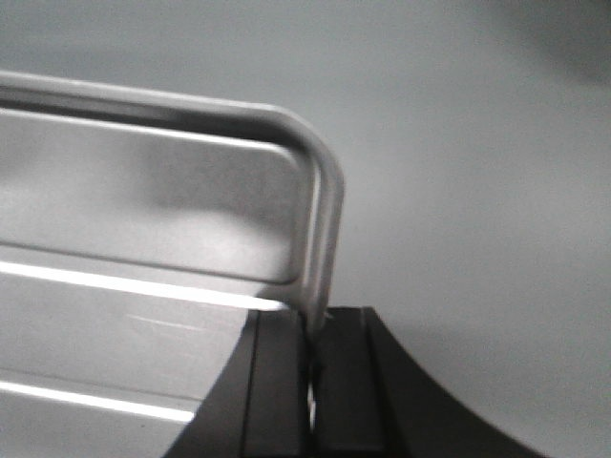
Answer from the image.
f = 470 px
Going by depth from the camera, is the spot at pixel x=314, y=242 the nearer one relative to the spot at pixel x=381, y=417? Reply YES or NO. NO
Which of these is closer to the viewer: the spot at pixel x=342, y=387 or the spot at pixel x=86, y=395? the spot at pixel x=342, y=387
Find out if the spot at pixel x=392, y=342 is farther than 0.05m from the camera
Reply YES or NO. YES
Measure the spot at pixel x=106, y=140 to the spot at pixel x=381, y=417, straight line. (Unit: metres) 0.088m
For the log: distance between the spot at pixel x=86, y=395 and the spot at pixel x=342, y=387? (Unit: metres) 0.099m
How far is the spot at pixel x=106, y=140 from where the picture was taken? (Unit: metres) 0.116m
What's the depth to the spot at pixel x=192, y=168? (Unit: metres) 0.115m
